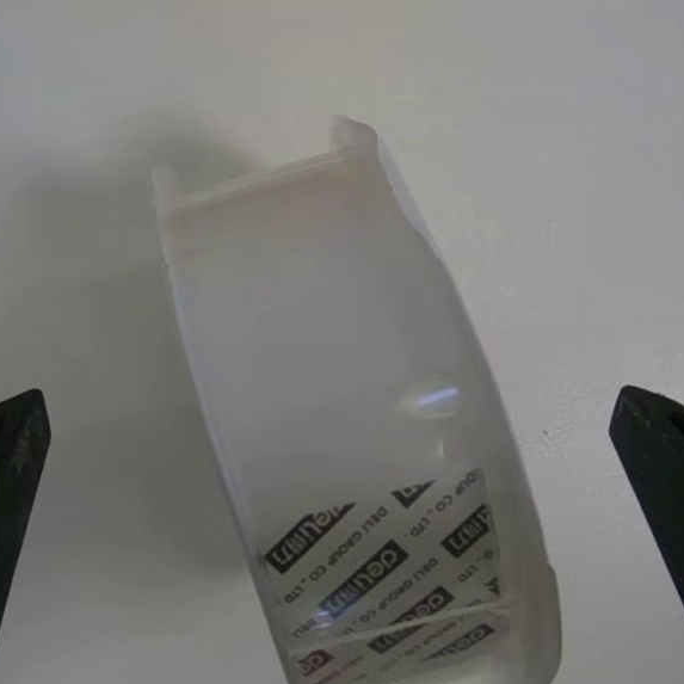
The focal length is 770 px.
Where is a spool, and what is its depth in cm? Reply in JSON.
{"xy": [356, 442], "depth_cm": 9.9}
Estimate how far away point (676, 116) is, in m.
0.189
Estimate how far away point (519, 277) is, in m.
0.195
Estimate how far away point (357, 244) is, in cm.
10.5
